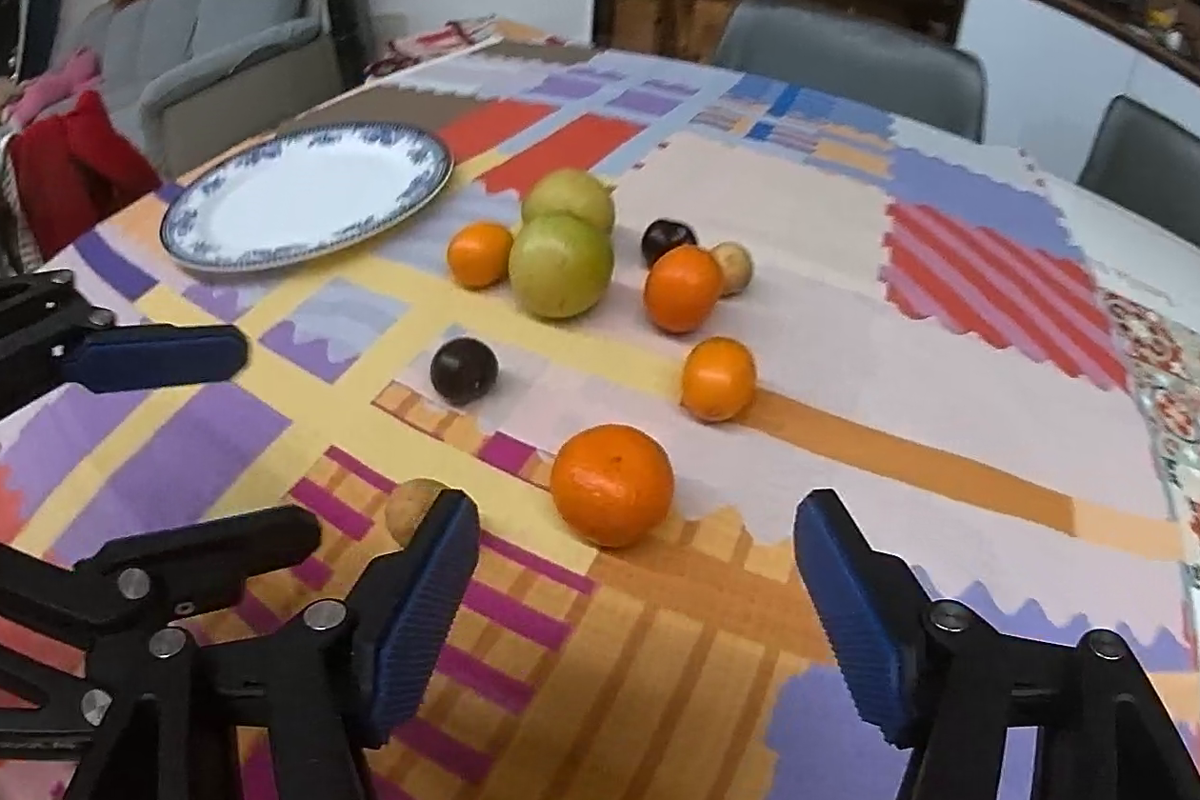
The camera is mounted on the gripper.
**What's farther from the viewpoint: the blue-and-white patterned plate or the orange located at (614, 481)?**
The blue-and-white patterned plate, by depth.

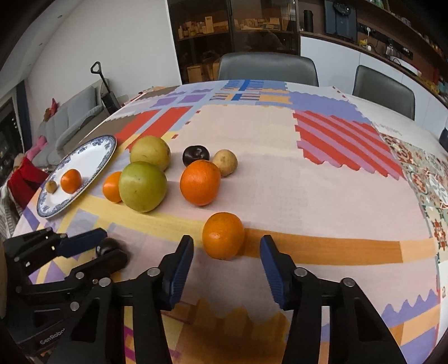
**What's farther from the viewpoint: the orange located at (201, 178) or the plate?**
The plate, by depth.

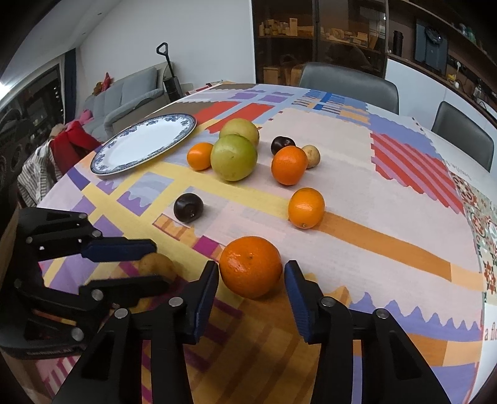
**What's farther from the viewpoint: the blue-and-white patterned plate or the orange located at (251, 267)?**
The blue-and-white patterned plate, by depth.

